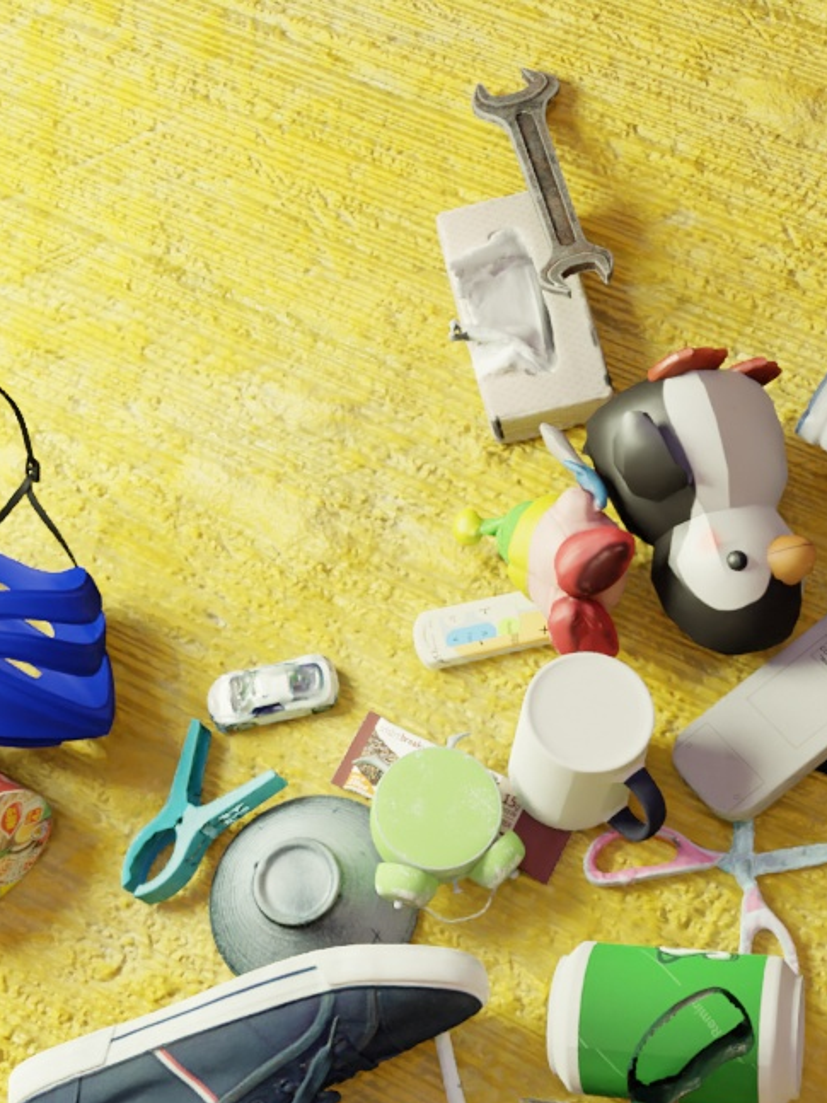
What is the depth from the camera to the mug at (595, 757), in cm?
96.0
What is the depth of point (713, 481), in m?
0.945
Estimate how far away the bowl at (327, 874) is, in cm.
97.4
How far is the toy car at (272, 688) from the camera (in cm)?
103.9
